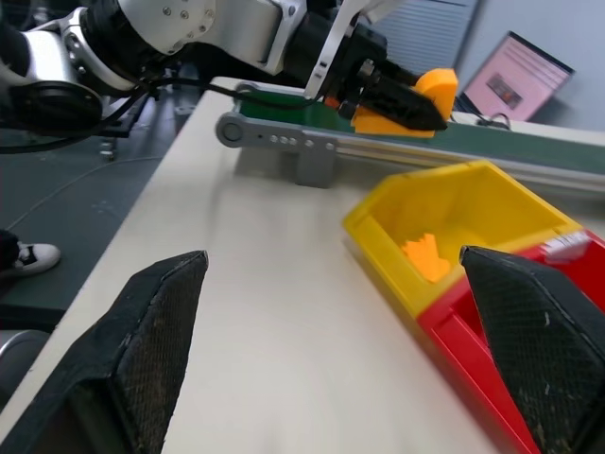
### How much distance separates the camera from the point at [287, 195]? In centimeters, please.
About 42.2 centimetres from the camera.

### Need depth of the point at [548, 424] from the camera. In centimeters, please.
Approximately 6.7 centimetres.

### Work out how far the point at [367, 58] is from the camera's viewpoint. In centimeters, please.
Roughly 27.4 centimetres.

